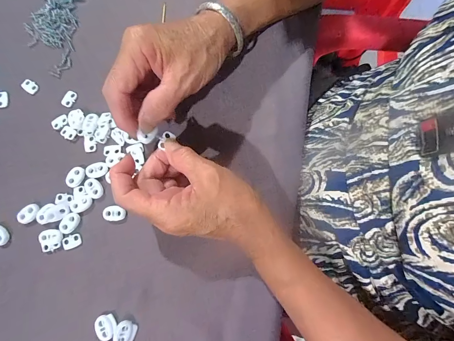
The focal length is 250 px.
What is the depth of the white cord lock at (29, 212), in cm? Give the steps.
Opposite edges: (37, 204), (19, 222)
Physical size ≈ 2.6 cm
Apparent size = sqrt((37 - 19)^2 + (222 - 204)^2) = 25 px
Distance from the camera = focal length * physical size / apparent size = 250 * 2.6 / 25 = 26.0 cm
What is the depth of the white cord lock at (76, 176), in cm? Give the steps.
Opposite edges: (75, 166), (75, 187)
Physical size ≈ 2.1 cm
Apparent size = 187 - 166 = 21 px
Distance from the camera = focal length * physical size / apparent size = 250 * 2.1 / 21 = 25.0 cm
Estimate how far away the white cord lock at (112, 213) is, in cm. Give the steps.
Opposite edges: (102, 213), (126, 213)
Physical size ≈ 2.5 cm
Apparent size = 126 - 102 = 24 px
Distance from the camera = focal length * physical size / apparent size = 250 * 2.5 / 24 = 26.0 cm
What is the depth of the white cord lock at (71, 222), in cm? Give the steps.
Opposite edges: (60, 231), (78, 214)
Physical size ≈ 2.5 cm
Apparent size = sqrt((78 - 60)^2 + (231 - 214)^2) = 25 px
Distance from the camera = focal length * physical size / apparent size = 250 * 2.5 / 25 = 25.0 cm
